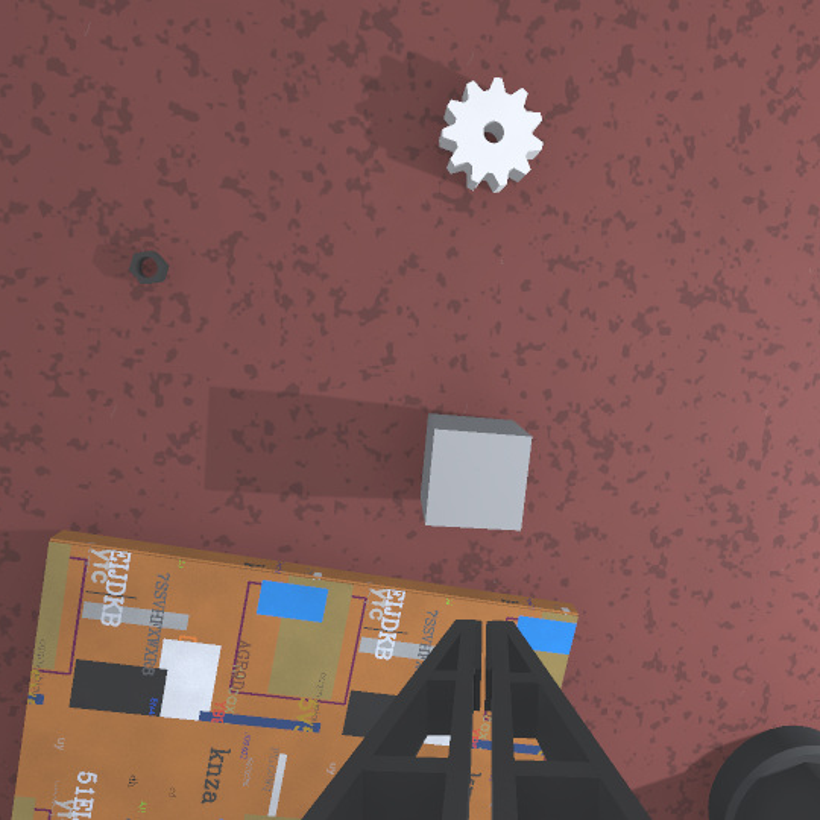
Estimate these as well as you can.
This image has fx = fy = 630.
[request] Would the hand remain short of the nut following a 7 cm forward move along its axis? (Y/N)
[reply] Y
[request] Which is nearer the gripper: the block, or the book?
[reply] the block
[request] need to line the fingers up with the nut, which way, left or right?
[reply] left
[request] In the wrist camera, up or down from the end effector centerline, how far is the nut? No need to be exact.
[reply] 9 cm up
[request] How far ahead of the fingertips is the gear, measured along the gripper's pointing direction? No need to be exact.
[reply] 15 cm
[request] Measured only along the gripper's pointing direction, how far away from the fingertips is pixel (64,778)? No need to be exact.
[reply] 12 cm
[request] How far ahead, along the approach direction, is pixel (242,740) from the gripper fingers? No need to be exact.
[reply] 13 cm
